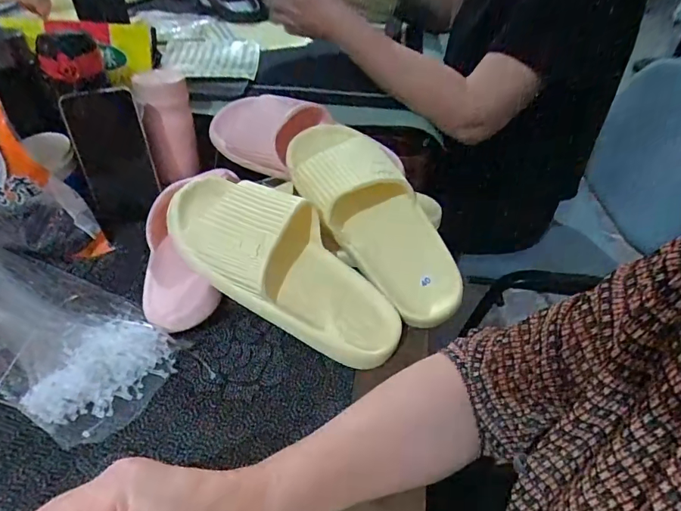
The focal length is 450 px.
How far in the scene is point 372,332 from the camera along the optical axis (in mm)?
427

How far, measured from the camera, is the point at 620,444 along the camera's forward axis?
226 mm

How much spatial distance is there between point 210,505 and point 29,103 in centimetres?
54.9

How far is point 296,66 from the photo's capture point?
2.755 ft

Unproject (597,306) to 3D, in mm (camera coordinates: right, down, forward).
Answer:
(153, 30, 266)

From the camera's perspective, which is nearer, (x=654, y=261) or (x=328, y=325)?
(x=654, y=261)

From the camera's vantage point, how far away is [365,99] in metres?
0.648

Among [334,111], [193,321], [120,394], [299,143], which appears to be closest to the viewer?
[120,394]

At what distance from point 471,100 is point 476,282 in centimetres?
34.9

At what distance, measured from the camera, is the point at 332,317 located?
0.429 m

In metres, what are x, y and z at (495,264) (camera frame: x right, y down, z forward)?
(0.307, 0.019, 0.886)

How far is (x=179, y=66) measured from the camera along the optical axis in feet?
2.461

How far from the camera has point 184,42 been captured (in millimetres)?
815

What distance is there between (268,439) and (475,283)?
58.0cm

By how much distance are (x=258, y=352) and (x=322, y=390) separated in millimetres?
74

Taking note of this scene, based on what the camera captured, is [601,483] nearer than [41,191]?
Yes

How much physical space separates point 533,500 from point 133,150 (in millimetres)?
546

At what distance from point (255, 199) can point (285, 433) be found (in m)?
0.221

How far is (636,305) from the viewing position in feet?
0.778

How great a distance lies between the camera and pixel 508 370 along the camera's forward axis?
1.039 ft

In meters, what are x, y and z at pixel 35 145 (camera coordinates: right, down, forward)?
(-0.350, -0.127, 0.514)

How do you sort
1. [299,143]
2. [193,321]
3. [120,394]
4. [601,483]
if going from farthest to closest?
[299,143] > [193,321] > [120,394] > [601,483]

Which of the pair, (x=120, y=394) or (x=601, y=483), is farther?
(x=120, y=394)
